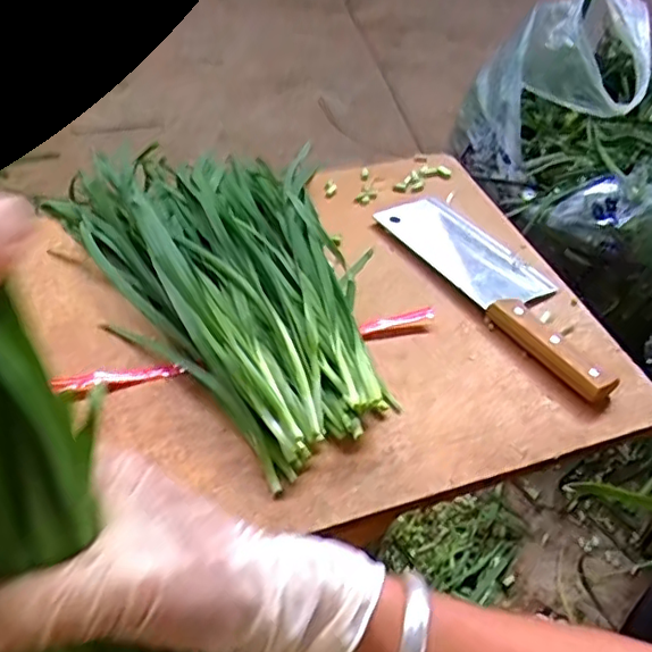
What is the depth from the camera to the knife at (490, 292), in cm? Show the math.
Edge pixels: (397, 205), (618, 386)
Real size parallel to the image plane: about 25.9 cm
Apparent size = sqrt((618 - 397)^2 + (386 - 205)^2) = 286 px
Focal length: about 660 px
Depth = focal length * real size / apparent size = 660 * 25.9 / 286 = 59.8 cm
